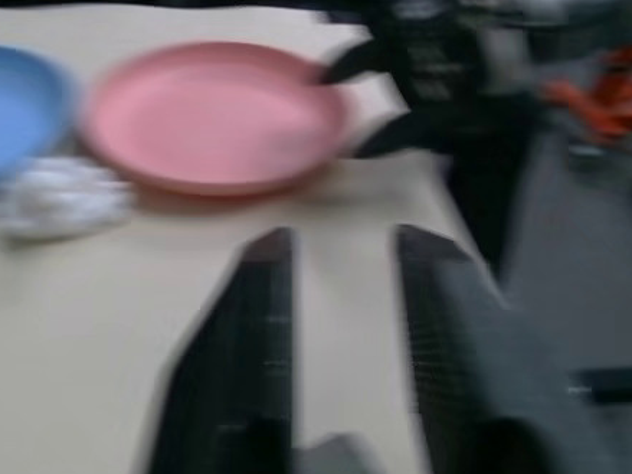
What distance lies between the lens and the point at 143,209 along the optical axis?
34.8cm

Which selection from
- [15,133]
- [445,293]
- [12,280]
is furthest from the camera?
[15,133]

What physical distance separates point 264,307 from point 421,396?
2.5cm

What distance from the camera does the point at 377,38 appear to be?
360mm

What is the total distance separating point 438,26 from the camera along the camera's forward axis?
33.1cm

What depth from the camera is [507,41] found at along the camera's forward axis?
1.063 ft

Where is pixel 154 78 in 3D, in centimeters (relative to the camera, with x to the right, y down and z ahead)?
(-13.1, -12.9, 44.9)

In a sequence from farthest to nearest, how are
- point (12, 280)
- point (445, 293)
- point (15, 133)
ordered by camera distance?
point (15, 133) > point (12, 280) > point (445, 293)

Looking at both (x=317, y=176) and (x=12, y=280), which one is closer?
(x=12, y=280)

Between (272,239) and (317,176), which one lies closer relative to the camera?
(272,239)

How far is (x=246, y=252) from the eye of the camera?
0.086 metres

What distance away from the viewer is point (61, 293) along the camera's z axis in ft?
0.973

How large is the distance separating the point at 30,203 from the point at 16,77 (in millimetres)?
177

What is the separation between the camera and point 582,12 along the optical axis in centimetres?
34.5

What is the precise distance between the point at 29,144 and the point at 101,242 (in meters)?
0.107

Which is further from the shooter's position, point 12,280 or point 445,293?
point 12,280

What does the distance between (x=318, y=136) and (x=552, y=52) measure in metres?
0.166

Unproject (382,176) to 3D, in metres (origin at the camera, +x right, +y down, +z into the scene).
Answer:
(0.045, -0.042, 0.392)

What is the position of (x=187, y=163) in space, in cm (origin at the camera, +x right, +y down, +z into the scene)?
(-8.7, -5.0, 37.9)

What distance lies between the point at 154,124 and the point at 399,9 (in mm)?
191

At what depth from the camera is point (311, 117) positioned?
43.8 centimetres

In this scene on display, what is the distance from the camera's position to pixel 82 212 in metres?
0.323

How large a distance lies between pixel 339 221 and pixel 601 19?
208 mm
